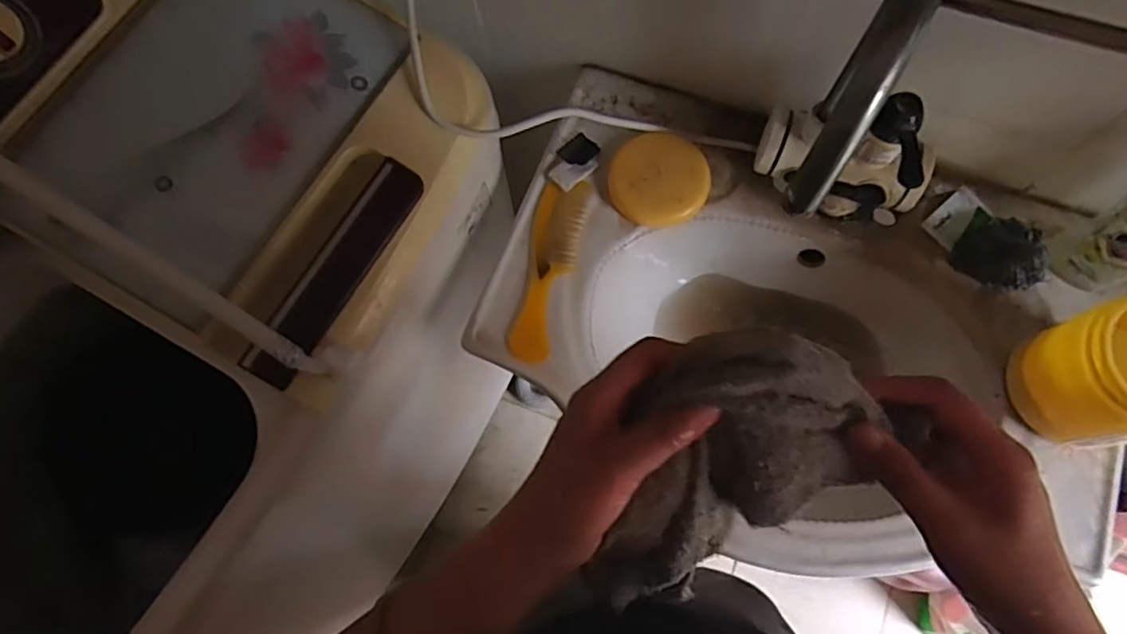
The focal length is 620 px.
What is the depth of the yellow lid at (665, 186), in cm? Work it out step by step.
Opposite edges: (606, 180), (711, 180)
True size ≈ 11.1 cm
Size in pixels = 711 − 606 = 105 px
Distance from the camera = focal length × true size ÷ size in pixels = 620 × 11.1 ÷ 105 = 65.5 cm
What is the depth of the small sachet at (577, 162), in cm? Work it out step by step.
Opposite edges: (553, 182), (594, 142)
True size ≈ 6.2 cm
Size in pixels = √((594 − 553)² + (182 − 142)²) = 57 px
Distance from the camera = focal length × true size ÷ size in pixels = 620 × 6.2 ÷ 57 = 67.4 cm
